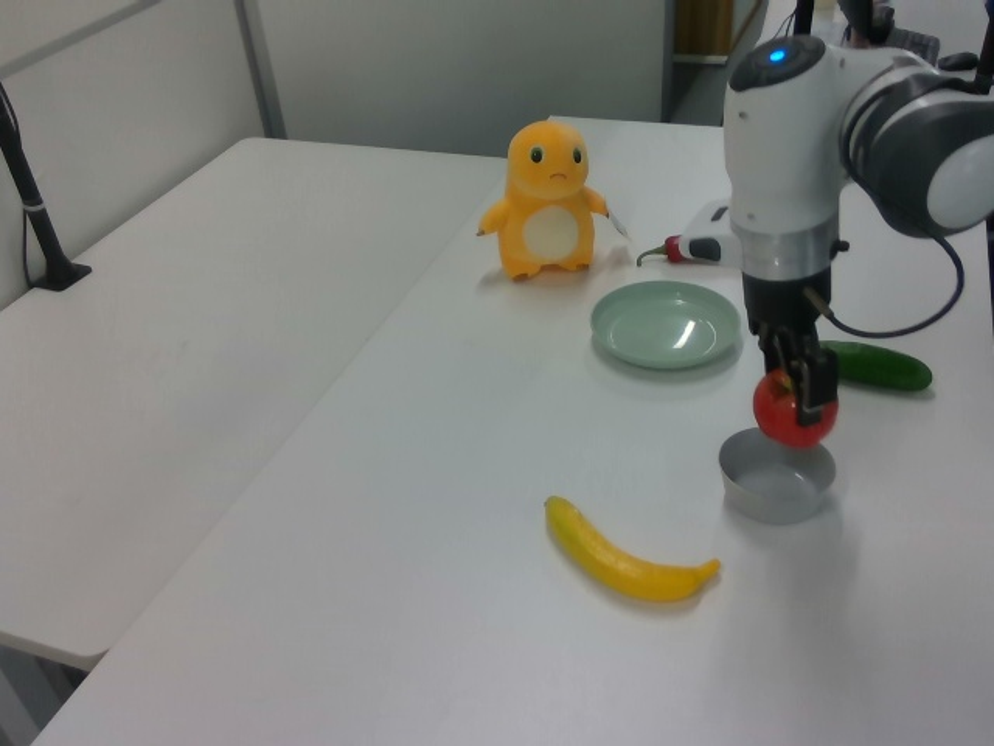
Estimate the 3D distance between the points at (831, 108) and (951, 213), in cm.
11.9
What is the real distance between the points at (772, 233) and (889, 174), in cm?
11.4
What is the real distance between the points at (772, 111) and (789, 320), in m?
0.202
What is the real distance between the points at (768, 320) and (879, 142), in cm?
19.7
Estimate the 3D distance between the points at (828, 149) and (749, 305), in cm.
16.8
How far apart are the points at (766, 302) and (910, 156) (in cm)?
19.6
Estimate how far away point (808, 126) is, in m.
0.702
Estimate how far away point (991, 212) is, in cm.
67.5
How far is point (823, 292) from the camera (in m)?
0.816
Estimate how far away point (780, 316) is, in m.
0.824
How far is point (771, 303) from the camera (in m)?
0.819
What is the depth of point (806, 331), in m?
0.833
